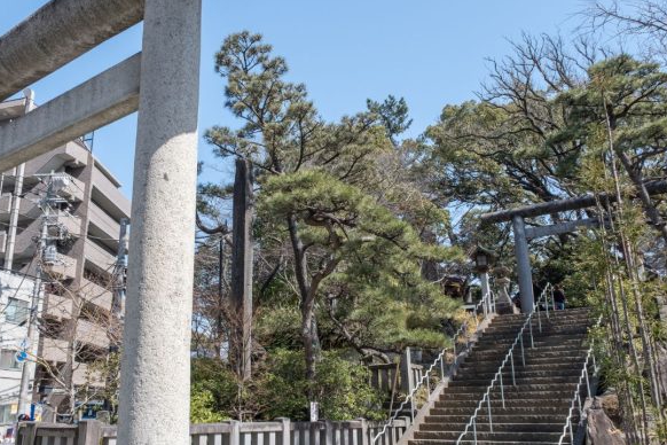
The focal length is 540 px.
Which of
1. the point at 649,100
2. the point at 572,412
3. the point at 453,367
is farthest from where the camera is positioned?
the point at 649,100

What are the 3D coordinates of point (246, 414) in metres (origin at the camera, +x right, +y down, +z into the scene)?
(-1.75, 3.88, 10.77)

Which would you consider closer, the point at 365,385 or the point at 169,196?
the point at 169,196

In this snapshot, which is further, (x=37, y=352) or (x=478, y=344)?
(x=37, y=352)

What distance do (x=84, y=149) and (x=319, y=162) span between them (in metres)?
19.5

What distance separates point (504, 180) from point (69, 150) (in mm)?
21979

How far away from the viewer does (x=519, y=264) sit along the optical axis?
19.0m

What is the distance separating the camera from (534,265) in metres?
25.8

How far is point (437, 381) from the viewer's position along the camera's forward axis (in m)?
14.5

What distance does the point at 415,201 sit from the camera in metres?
18.4

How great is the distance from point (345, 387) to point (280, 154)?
21.4 feet

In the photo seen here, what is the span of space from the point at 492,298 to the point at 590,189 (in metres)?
16.7

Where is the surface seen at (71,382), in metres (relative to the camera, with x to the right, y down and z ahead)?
(-5.95, 3.64, 11.90)

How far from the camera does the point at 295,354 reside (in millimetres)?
11750

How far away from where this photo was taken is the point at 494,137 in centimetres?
2403

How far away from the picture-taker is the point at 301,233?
12.2 m

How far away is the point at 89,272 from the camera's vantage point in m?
30.7

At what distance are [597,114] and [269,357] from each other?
1188cm

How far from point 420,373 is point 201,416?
6.45 metres

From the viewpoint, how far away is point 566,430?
10.5 m

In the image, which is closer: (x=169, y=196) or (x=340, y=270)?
(x=169, y=196)

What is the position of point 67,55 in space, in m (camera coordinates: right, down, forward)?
(-2.08, -1.30, 4.15)

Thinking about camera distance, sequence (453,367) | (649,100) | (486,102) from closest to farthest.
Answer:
(453,367) < (649,100) < (486,102)
